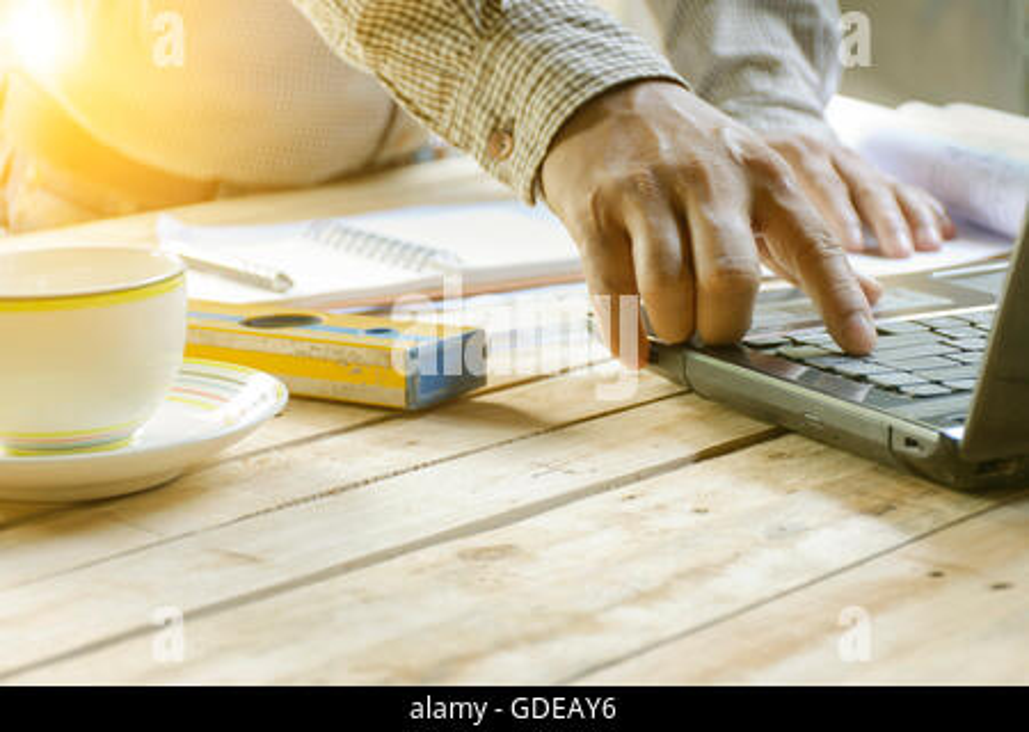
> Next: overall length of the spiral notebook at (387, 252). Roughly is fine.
It comes to about 1 ft.
